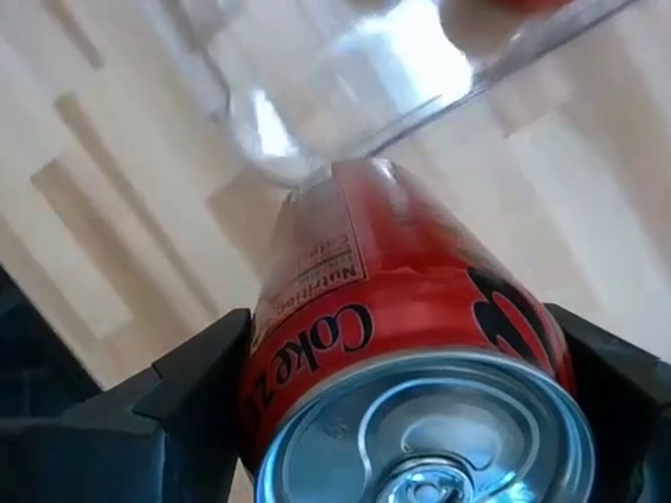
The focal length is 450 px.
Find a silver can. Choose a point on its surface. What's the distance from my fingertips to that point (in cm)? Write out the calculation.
Where the fingertips would meet: pixel (381, 330), depth ≈ 10.9 cm
Silver can: pixel (445, 425), depth ≈ 7.2 cm
Forward = object depth − fingertip depth = 7.2 − 10.9 = -3.7 cm
Right of the fingertips ≈ 0.7 cm
Down from the fingertips ≈ 0.9 cm
Distance = √(forward² + right² + down²) = √((-3.7)² + 0.7² + 0.9²) = 3.9 cm
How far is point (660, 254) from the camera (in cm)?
27.8
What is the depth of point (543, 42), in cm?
25.6
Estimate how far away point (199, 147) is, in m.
0.276
